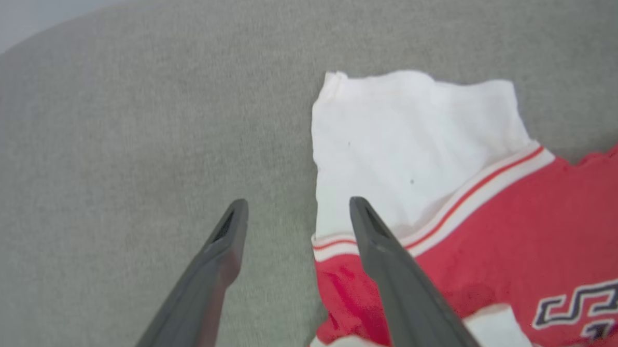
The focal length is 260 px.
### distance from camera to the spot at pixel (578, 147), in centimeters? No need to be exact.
18

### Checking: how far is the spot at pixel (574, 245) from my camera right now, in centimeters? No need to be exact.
17

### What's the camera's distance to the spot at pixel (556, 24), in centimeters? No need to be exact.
19

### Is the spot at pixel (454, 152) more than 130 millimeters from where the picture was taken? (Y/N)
Y.

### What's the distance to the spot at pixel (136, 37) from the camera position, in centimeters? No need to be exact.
22

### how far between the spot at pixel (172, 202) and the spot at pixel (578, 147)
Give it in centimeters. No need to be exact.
30

